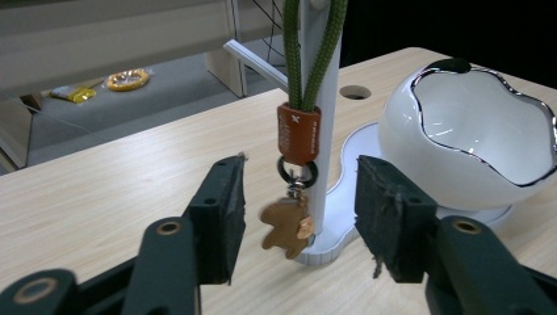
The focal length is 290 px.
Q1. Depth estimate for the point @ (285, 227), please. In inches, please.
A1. 7.6in

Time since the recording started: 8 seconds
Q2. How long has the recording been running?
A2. 8 seconds

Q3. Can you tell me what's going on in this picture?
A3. A dark two-fingered gripper is reaching toward a brown charm hanging by a green cord from a white stand on a wooden table, with a shiny white bowl beside it.

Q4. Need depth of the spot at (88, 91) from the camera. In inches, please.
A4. 79.6in

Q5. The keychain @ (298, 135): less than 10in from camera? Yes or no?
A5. yes

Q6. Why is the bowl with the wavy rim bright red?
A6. It isn't red; the bowl is white with a shiny silver-looking rim.

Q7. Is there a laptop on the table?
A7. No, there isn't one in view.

